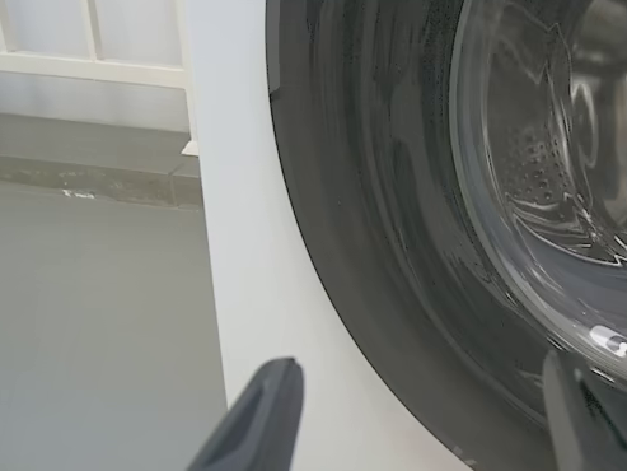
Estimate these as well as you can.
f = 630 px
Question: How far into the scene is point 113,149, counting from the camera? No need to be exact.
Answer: I'd say 1.17 meters.

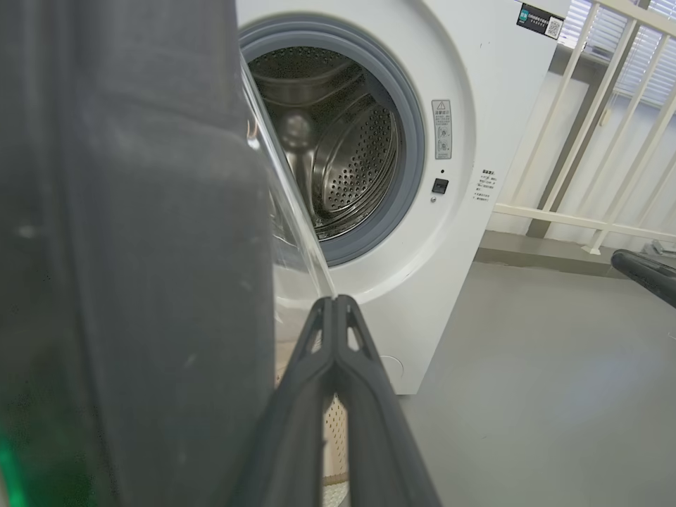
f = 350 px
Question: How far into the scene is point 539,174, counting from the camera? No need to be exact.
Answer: I'd say 1.20 meters.

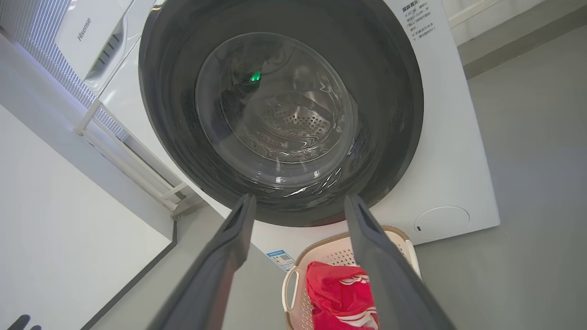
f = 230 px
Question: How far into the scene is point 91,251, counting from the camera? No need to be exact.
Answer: I'd say 1.26 meters.

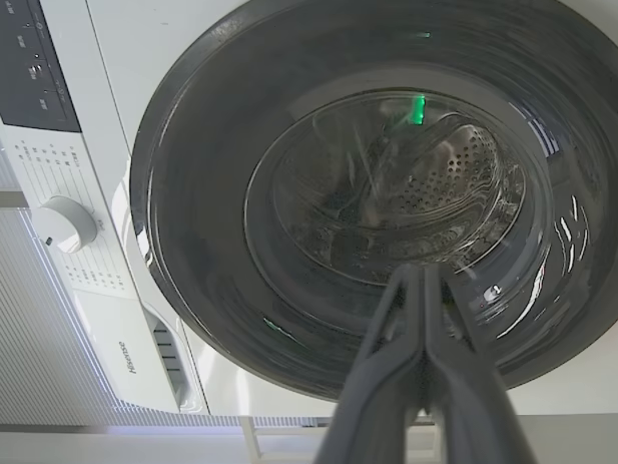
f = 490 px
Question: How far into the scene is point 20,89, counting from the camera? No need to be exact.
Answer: I'd say 0.44 meters.

